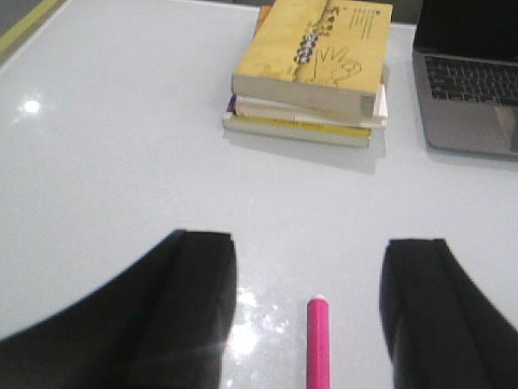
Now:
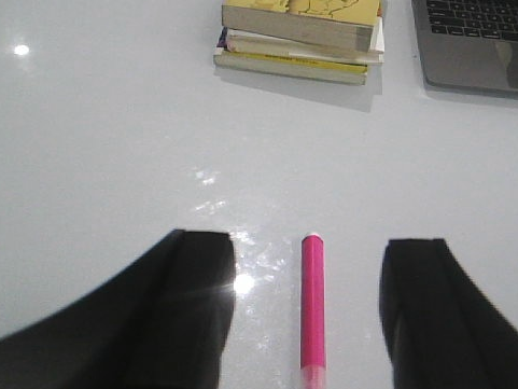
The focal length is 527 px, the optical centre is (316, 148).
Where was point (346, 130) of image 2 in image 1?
[350, 193]
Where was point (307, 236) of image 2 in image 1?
[313, 299]
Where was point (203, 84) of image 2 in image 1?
[212, 147]
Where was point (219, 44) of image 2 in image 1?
[228, 109]
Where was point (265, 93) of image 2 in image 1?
[272, 156]
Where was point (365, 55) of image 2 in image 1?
[369, 120]
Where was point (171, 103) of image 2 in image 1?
[181, 166]
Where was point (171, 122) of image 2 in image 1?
[181, 184]
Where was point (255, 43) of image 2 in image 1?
[263, 108]
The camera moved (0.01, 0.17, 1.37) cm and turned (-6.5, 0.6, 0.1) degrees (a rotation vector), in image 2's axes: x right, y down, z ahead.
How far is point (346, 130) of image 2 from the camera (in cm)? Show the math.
Match in image 1: (350, 193)
Lens distortion: small
Corrected for the turn = (350, 193) rotated by (6.5, -0.6, -0.1) degrees = (344, 133)
Shift in y = 133 - 130 = 3 px, too small to triangulate
Depth: about 48.6 cm
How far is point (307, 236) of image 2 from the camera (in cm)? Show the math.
Match in image 1: (313, 299)
Lens distortion: small
Corrected for the turn = (313, 299) rotated by (6.5, -0.6, -0.1) degrees = (308, 236)
Shift in x = 308 - 307 = 1 px, too small to triangulate
Depth: about 39.8 cm
